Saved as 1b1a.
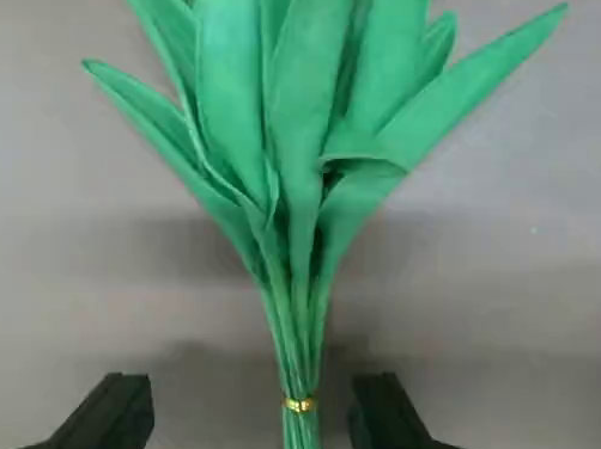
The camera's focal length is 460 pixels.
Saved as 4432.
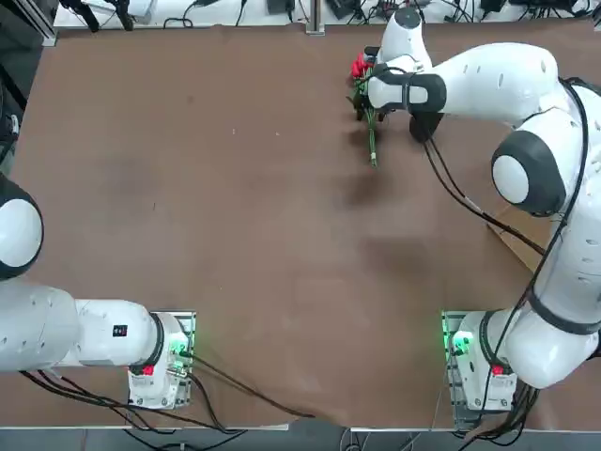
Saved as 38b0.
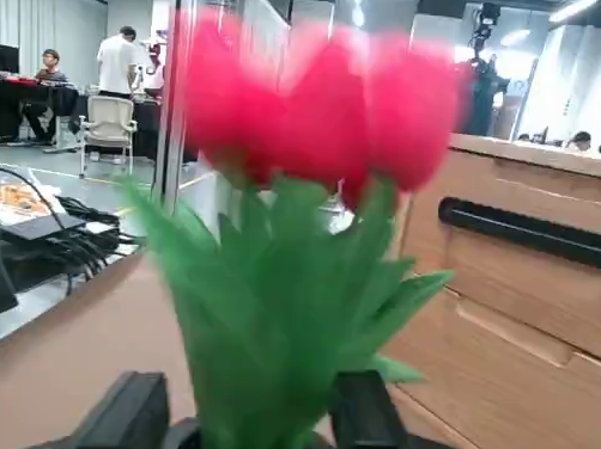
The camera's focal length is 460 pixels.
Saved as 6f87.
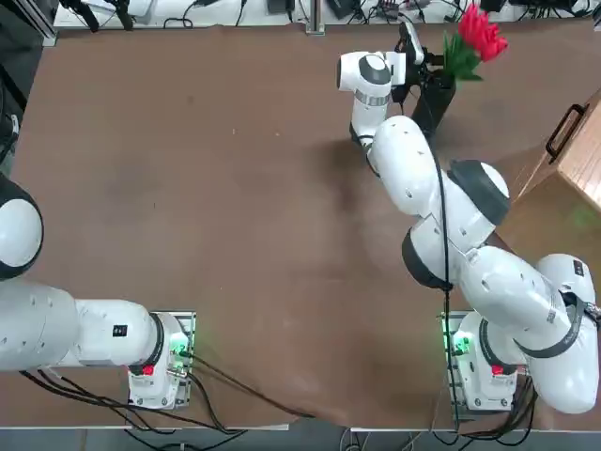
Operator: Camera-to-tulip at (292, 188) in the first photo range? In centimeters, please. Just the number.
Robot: 14.8
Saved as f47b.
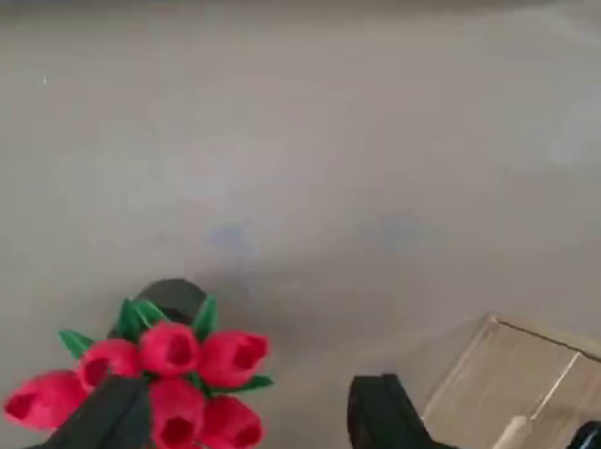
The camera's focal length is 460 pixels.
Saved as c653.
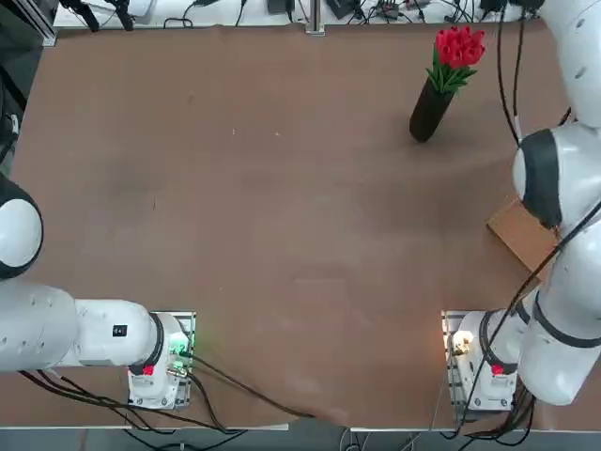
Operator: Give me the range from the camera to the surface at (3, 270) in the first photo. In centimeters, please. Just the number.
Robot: 21.4
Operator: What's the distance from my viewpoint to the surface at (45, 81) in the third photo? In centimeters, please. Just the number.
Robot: 563.3
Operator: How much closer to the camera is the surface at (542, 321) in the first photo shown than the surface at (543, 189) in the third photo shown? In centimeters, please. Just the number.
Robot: 23.2
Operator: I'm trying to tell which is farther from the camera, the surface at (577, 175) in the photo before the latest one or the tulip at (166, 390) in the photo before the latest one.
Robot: surface at (577, 175) in the photo before the latest one
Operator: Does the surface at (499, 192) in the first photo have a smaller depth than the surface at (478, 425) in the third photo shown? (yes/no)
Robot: Yes.
